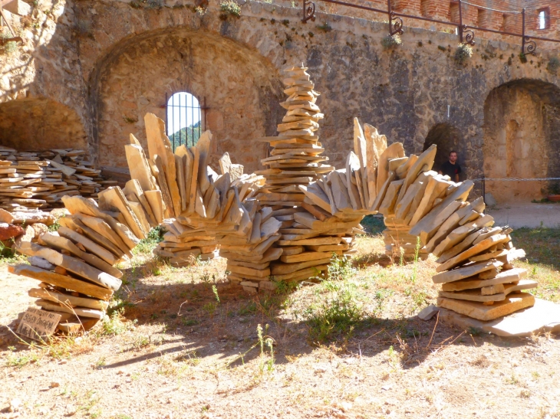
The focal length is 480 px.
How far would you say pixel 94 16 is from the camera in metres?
9.14

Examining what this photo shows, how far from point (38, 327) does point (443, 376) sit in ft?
9.85

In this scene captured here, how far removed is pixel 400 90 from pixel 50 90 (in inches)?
294

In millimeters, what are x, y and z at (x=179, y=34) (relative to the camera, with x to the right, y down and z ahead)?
(-2099, -3640, 10086)

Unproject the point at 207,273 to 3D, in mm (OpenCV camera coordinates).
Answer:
(-904, 794, 6047)

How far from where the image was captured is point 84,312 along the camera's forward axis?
3.83m

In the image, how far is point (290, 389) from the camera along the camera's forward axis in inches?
117

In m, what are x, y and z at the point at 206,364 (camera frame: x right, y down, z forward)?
(-0.51, 1.08, 3.38)

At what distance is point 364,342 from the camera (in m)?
3.70

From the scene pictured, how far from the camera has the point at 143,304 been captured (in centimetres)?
479

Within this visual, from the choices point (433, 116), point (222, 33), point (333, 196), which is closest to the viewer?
point (333, 196)

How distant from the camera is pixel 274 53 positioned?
33.7 feet

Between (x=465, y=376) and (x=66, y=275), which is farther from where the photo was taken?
(x=66, y=275)

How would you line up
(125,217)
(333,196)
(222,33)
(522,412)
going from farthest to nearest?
(222,33) > (333,196) > (125,217) > (522,412)

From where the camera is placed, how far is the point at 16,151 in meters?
8.75

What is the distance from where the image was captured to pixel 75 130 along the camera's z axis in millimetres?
9250

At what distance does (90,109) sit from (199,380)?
7.77 meters

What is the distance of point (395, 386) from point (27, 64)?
792 cm

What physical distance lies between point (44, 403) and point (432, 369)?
2429mm

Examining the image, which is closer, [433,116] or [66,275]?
[66,275]

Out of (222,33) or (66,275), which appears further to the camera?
(222,33)

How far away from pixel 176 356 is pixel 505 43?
12.8m

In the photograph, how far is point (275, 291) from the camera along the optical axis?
16.5 feet
